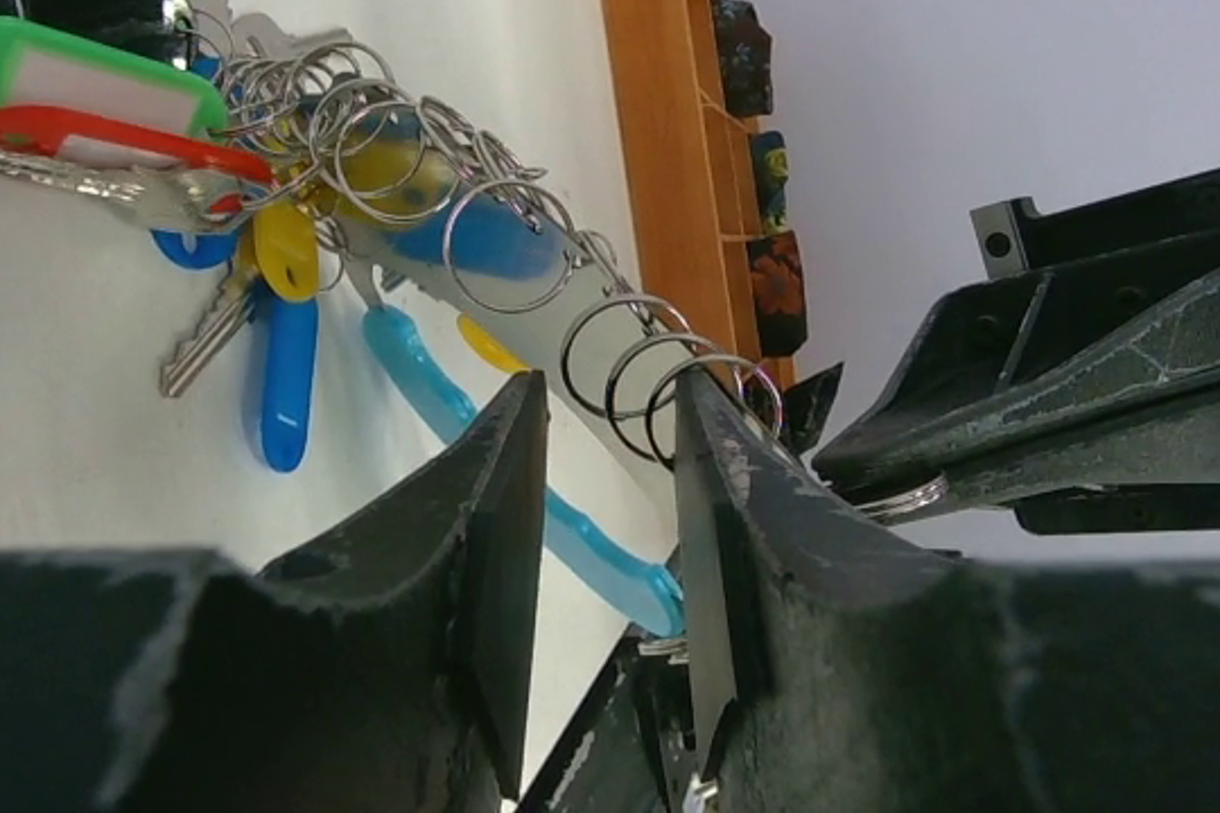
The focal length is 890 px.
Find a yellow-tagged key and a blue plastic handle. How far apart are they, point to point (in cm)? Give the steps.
Yellow-tagged key: pixel (283, 233), depth ≈ 18.8 cm
Blue plastic handle: pixel (398, 339), depth ≈ 23.5 cm
Gap across the image ≈ 2.9 cm
Depth gap = 23.5 - 18.8 = 4.7 cm
Straight-line distance = √(gap across the image² + depth gap²) = √(2.9² + 4.7²) = 5.5 cm
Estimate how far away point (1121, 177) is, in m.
0.677
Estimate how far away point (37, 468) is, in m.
0.146
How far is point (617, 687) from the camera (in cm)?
38.1
